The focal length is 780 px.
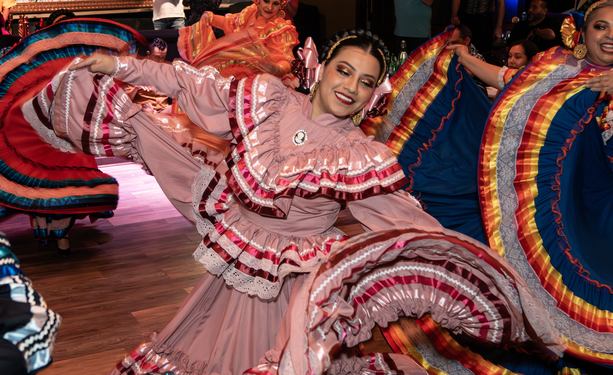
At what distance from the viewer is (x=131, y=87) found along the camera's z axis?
2.89 meters

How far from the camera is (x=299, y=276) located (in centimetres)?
266

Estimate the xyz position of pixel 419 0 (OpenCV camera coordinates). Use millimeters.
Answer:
(1355, -2261, 9480)

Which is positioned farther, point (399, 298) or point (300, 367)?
point (399, 298)

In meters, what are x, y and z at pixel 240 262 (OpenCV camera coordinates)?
(-0.23, 0.25, 2.62)

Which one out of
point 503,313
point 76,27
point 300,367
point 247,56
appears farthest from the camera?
point 247,56

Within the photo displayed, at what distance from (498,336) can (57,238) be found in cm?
327

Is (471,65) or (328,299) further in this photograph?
(471,65)

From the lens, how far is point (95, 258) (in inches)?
188

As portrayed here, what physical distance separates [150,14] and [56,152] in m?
9.41

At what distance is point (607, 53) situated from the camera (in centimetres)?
300

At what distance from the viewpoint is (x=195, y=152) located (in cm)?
296

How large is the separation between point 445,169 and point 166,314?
1.60m

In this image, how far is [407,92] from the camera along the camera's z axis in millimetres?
3608

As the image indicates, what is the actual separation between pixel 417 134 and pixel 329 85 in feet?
3.38

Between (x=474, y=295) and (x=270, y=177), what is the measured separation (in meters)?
0.73

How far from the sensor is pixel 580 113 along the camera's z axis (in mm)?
2938

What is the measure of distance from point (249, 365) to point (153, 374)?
0.87 metres

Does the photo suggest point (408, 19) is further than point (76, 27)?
Yes

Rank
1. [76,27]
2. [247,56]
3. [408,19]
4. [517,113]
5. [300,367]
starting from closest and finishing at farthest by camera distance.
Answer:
[300,367]
[517,113]
[76,27]
[247,56]
[408,19]

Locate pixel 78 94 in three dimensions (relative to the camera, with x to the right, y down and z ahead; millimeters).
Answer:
(-835, -341, 2771)

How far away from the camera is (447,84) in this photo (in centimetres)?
354

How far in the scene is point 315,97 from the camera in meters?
2.70
